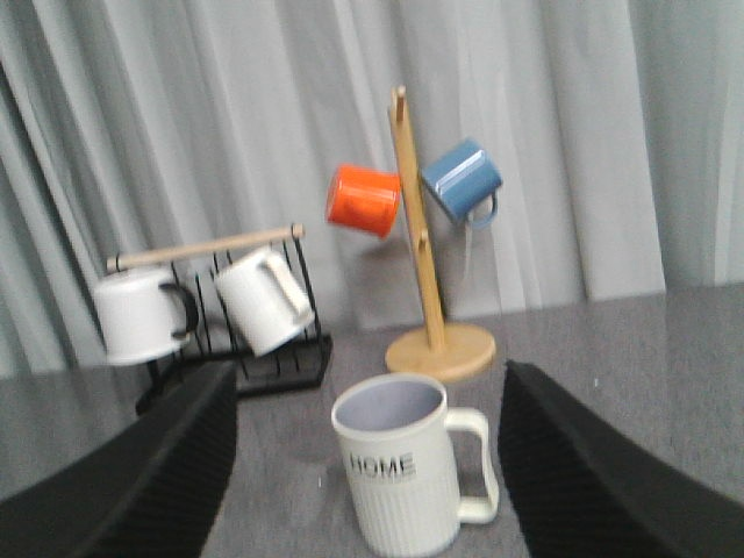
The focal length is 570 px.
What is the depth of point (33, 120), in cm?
81.4
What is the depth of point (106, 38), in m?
0.76
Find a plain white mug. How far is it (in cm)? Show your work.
Pixel: (264, 299)
Opposite edges: (240, 259), (289, 339)
Size in the image = √((289 - 240)² + (339 - 259)²) = 94 px
Actual size ≈ 10.7 cm
Distance from the camera = focal length × actual size / size in the image = 570 × 10.7 / 94 = 64.9 cm
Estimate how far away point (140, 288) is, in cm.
66.1
